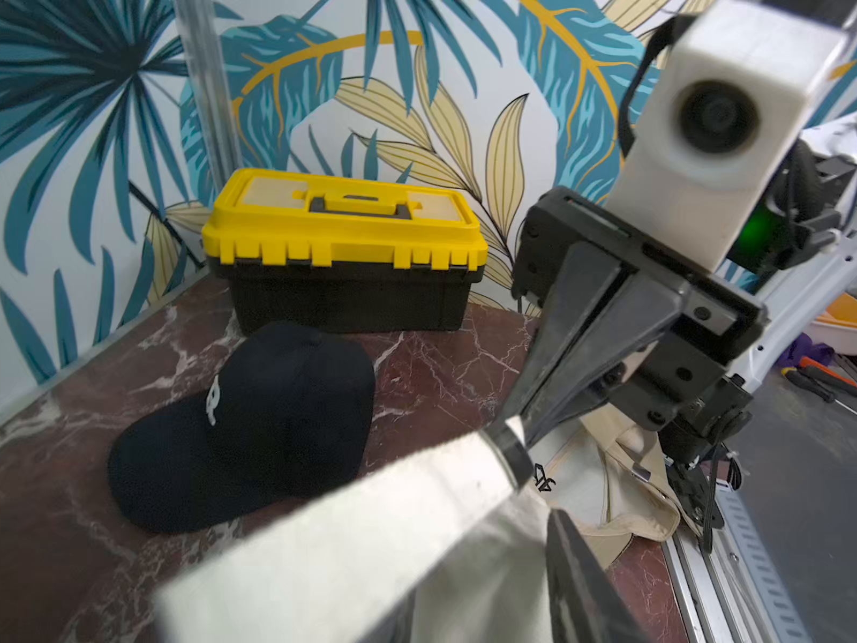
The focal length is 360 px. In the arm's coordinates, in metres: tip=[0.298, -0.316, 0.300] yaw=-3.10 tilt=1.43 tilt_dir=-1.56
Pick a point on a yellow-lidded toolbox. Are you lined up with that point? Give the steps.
Yellow-lidded toolbox: pixel (343, 255)
Going straight down, the gripper lands: below the image
Offset right in the image ≈ -0.154 m
Offset up in the image ≈ 0.381 m
Image right, in the arm's axes = (cos(yaw), sin(yaw)) = (cos(-3.10), sin(-3.10)) = (-0.999, -0.042)
Image up, in the arm's axes = (-sin(yaw), cos(yaw)) = (0.042, -0.999)
Move = offset right × image right + offset up × image up = -0.154 × (-0.999, -0.042) + 0.381 × (0.042, -0.999) = (0.170, -0.374) m
New position = tip + move = (0.298, -0.316) + (0.170, -0.374) = (0.468, -0.690) m
Distance to move = √(0.170² + (-0.374)²) = 0.411 m
Lined up (within 0.02 m)? 0.411 ≥ 0.02, so no
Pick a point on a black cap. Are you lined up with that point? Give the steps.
Black cap: pixel (264, 438)
Going straight down, the gripper lands: below the image
Offset right in the image ≈ -0.164 m
Offset up in the image ≈ 0.167 m
Image right, in the arm's axes = (cos(yaw), sin(yaw)) = (cos(-3.10), sin(-3.10)) = (-0.999, -0.042)
Image up, in the arm's axes = (-sin(yaw), cos(yaw)) = (0.042, -0.999)
Move = offset right × image right + offset up × image up = -0.164 × (-0.999, -0.042) + 0.167 × (0.042, -0.999) = (0.171, -0.160) m
New position = tip + move = (0.298, -0.316) + (0.171, -0.160) = (0.469, -0.476) m
Distance to move = √(0.171² + (-0.160)²) = 0.234 m
Lined up (within 0.02 m)? 0.234 ≥ 0.02, so no
